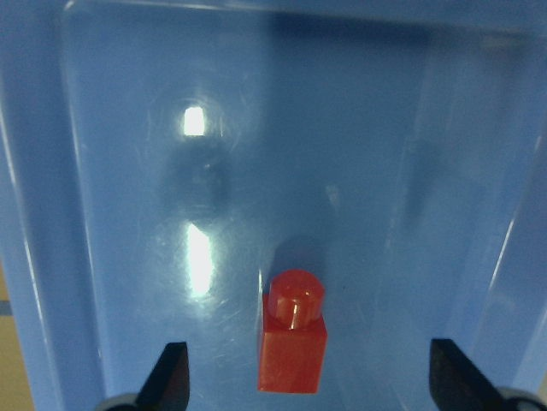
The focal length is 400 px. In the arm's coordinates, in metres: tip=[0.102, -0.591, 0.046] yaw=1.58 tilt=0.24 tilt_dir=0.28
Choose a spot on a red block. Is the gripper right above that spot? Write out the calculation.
Red block: at (293, 346)
Where the gripper would land: (298, 309)
Gap right in the image ≈ -0.003 m
Gap up in the image ≈ -0.018 m
Image right, in the arm's axes = (cos(yaw), sin(yaw)) = (cos(1.58), sin(1.58)) = (-0.009, 1.000)
Image up, in the arm's axes = (-sin(yaw), cos(yaw)) = (-1.000, -0.009)
Move = gap right * image right + gap up * image up = -0.003 * (-0.009, 1.000) + (-0.018) * (-1.000, -0.009) = (0.018, -0.003) m
New position = tip + move = (0.102, -0.591) + (0.018, -0.003) = (0.120, -0.594) m
Distance to move = sqrt(0.018^2 + (-0.003)^2) = 0.018 m
Lined up (within 0.02 m)? 0.018 < 0.02, so yes
